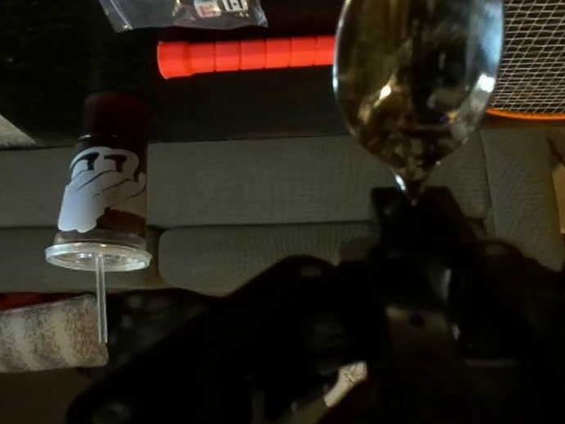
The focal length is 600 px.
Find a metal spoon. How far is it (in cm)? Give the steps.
Pixel: (420, 27)
Edges: (338, 26), (499, 60)
Size in the image = sqrt((499 - 338)**2 + (60 - 26)**2) = 165 px
Physical size ~ 4.2 cm
Distance = focal length * physical size / size in the image = 600 * 4.2 / 165 = 15.3 cm
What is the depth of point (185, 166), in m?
1.538
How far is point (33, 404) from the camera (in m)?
2.080
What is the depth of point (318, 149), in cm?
150.6
